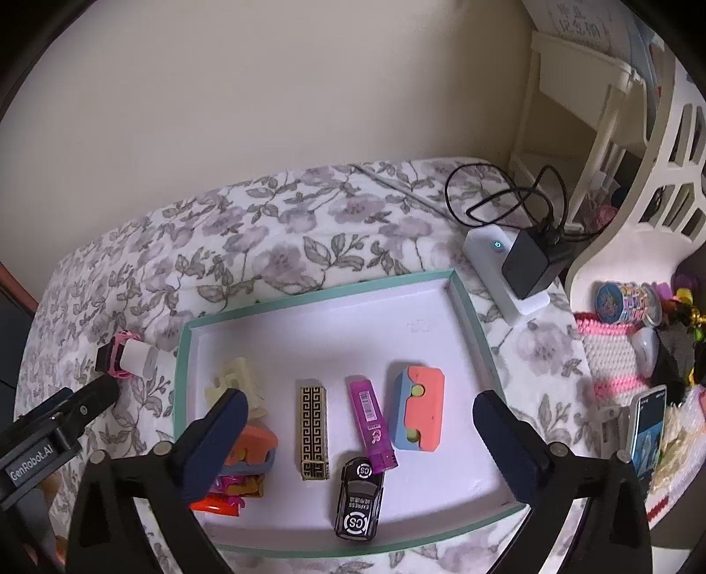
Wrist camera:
the depth at the spot at pixel 303,135? (in inches) Answer in a sentence.
Answer:
In camera coordinates, the spot at pixel 303,135 has a depth of 15.2 inches.
Range to the spot at pixel 167,319? (in inches) Answer in a sentence.
Answer:
The depth of the spot at pixel 167,319 is 11.5 inches.
Is the spot at pixel 419,128 set back farther from the camera than the spot at pixel 427,91? (yes/no)
Answer:
Yes
Judge whether the spot at pixel 309,170 lies more than 10 inches away from the camera. (yes/no)
Answer:
Yes
From the viewpoint of this shot, is the spot at pixel 440,212 under 20 inches away? (yes/no)
Answer:
Yes
